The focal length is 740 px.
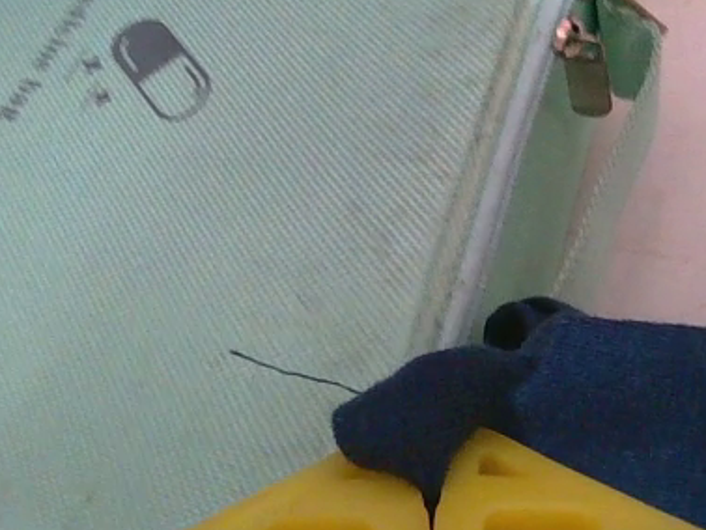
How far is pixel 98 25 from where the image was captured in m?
0.204

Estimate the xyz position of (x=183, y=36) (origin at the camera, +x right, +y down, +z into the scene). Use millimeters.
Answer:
(-44, -60, 192)

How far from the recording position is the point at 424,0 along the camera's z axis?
0.544 ft

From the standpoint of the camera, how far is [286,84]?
6.82 inches

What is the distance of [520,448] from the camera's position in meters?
0.086

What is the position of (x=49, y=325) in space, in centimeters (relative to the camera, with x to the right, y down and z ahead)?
(-6.7, 1.3, 17.1)

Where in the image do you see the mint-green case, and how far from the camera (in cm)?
(198, 181), 17.2 cm

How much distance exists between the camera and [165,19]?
19.6cm

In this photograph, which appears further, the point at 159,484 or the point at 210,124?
the point at 210,124

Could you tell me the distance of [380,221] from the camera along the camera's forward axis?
15.0cm

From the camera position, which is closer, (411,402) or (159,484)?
(411,402)

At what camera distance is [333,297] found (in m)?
0.148

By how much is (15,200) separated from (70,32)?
52 mm

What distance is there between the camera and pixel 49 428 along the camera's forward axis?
0.526 ft

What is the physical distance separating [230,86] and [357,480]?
12.3 centimetres

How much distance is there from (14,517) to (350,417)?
0.104 meters

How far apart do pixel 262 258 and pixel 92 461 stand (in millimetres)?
52

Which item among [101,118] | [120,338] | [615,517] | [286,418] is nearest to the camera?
[615,517]
